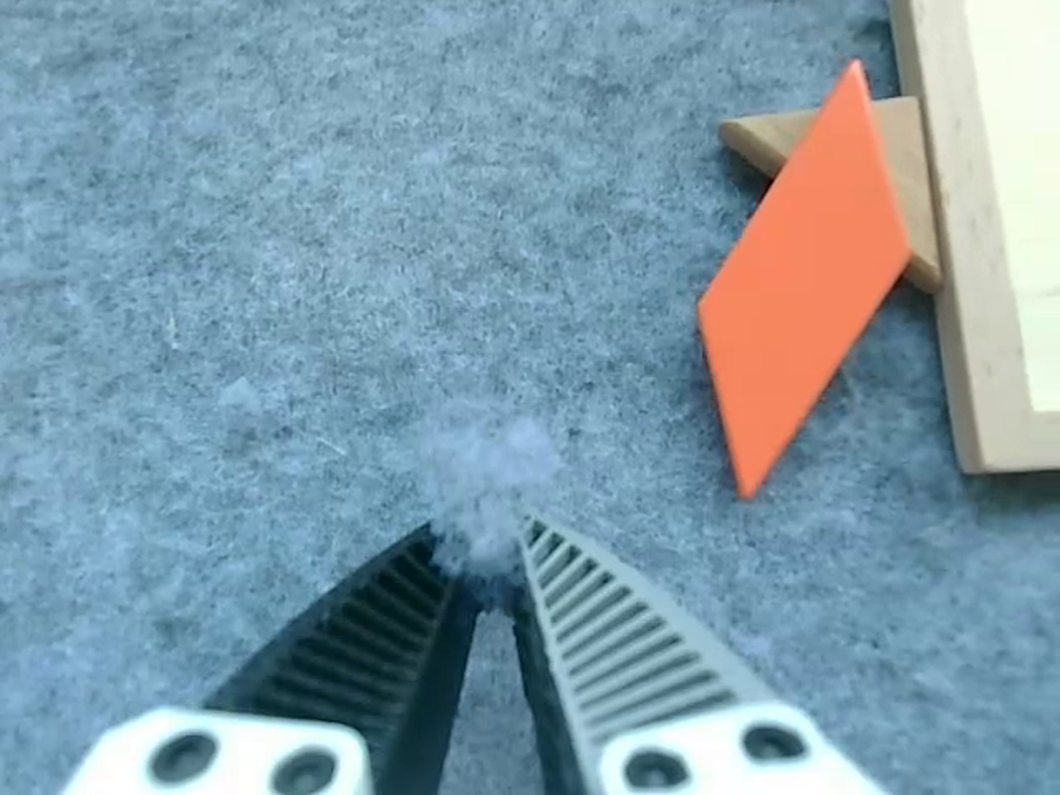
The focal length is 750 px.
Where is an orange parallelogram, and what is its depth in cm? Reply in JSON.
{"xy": [822, 252], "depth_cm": 11.5}
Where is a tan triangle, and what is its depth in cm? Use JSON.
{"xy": [764, 139], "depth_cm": 12.7}
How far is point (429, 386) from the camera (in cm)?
13.3
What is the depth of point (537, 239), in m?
0.135
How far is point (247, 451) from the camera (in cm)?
13.4
